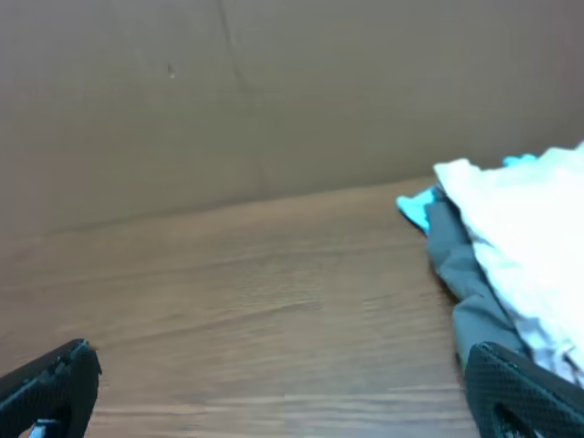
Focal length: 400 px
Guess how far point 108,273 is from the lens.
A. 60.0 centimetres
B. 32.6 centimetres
A. 60.0 centimetres
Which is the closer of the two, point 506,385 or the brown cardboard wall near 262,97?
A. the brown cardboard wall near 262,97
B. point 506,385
B. point 506,385
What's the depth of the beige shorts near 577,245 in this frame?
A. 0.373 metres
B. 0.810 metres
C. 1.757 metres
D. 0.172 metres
A. 0.373 metres
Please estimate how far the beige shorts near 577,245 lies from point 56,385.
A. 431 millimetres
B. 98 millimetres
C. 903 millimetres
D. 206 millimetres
A. 431 millimetres
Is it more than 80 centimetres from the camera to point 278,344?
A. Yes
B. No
B. No
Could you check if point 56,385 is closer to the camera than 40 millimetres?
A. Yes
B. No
B. No
